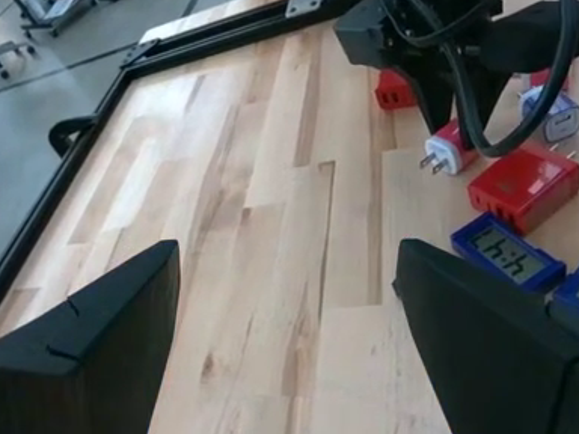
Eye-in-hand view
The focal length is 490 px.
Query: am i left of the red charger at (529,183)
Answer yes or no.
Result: yes
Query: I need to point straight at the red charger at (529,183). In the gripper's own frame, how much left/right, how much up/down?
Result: 17.8 centimetres to the right, 6.2 centimetres down
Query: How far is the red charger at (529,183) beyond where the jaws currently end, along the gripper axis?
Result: 20.7 centimetres
